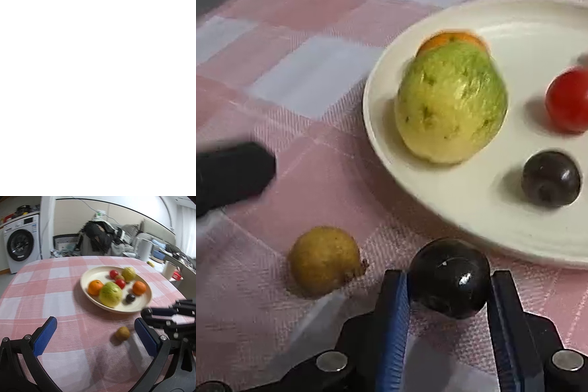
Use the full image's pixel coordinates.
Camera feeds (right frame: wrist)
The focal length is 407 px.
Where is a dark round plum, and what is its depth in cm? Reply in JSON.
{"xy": [449, 278], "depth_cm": 11.8}
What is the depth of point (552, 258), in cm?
13.0
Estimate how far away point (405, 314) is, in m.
0.11
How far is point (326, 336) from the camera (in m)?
0.14
